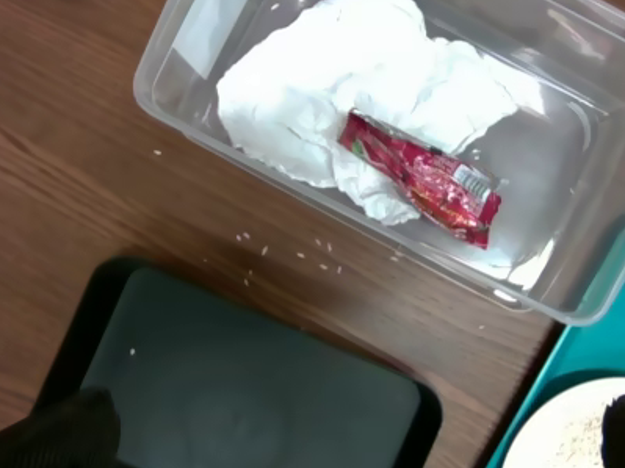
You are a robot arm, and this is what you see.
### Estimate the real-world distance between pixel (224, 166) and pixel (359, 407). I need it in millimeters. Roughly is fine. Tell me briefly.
The estimated distance from pixel (359, 407) to pixel (224, 166) is 218 mm.

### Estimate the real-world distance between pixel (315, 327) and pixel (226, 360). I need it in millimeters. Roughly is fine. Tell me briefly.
The estimated distance from pixel (226, 360) to pixel (315, 327) is 74 mm.

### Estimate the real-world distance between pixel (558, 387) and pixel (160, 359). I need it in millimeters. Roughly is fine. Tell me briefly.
The estimated distance from pixel (160, 359) to pixel (558, 387) is 314 mm.

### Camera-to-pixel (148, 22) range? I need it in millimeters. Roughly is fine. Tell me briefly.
The depth at pixel (148, 22) is 423 mm.

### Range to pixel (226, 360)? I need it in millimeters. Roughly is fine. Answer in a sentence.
From where the picture was taken, pixel (226, 360) is about 406 mm away.

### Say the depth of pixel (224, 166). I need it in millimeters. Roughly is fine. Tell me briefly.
Along the camera's viewing axis, pixel (224, 166) is 414 mm out.

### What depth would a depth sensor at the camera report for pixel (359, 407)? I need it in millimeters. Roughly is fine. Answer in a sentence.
The estimated depth of pixel (359, 407) from the camera is 396 mm.

